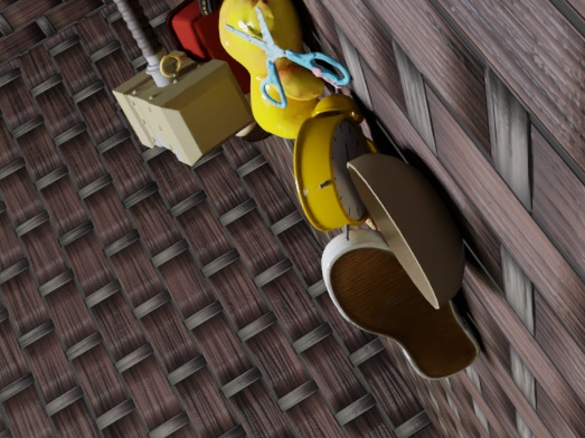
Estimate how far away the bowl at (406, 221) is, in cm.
92.3
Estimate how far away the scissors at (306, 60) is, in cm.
101.3
